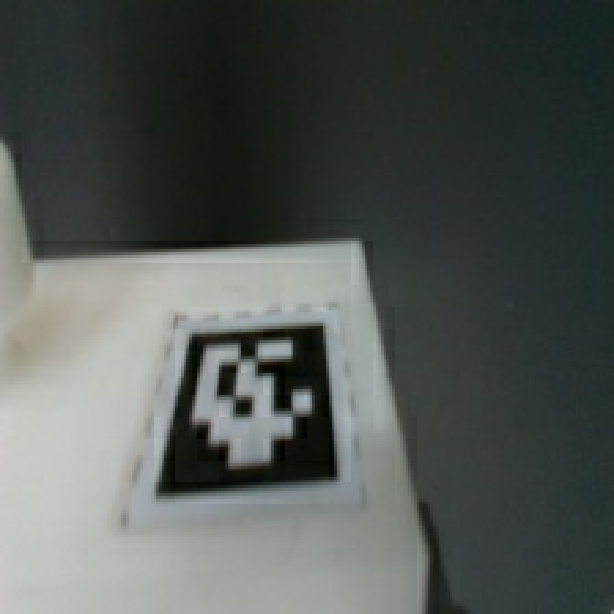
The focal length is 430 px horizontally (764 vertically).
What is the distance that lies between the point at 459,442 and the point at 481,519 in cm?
2.9

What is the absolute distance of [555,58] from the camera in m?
0.142

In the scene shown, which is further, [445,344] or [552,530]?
[552,530]

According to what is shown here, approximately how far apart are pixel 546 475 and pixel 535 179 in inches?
3.19

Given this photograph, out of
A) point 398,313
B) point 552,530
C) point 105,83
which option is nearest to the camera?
point 105,83

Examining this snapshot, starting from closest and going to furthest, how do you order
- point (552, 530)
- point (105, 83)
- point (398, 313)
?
point (105, 83)
point (398, 313)
point (552, 530)

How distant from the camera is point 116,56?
132mm

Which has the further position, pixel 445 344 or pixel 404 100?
pixel 445 344

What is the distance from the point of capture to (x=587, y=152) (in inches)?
5.95

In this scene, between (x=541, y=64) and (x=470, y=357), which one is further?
(x=470, y=357)

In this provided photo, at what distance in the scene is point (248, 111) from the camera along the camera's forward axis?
139mm

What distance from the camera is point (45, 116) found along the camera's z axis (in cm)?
13.5

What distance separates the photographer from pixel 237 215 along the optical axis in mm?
148

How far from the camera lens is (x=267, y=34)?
133mm

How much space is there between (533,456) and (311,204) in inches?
4.63

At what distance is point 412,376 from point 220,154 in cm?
8.8

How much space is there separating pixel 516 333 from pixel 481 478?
0.042 metres

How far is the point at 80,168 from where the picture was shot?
0.461 feet

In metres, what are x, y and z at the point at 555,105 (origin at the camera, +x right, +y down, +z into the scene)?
(0.082, -0.037, 0.146)

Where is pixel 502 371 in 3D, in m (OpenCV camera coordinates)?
(0.077, 0.016, 0.174)

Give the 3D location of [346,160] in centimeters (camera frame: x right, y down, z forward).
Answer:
(1.2, -2.7, 14.6)

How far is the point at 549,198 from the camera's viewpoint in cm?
15.5

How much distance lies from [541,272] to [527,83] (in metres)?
0.042
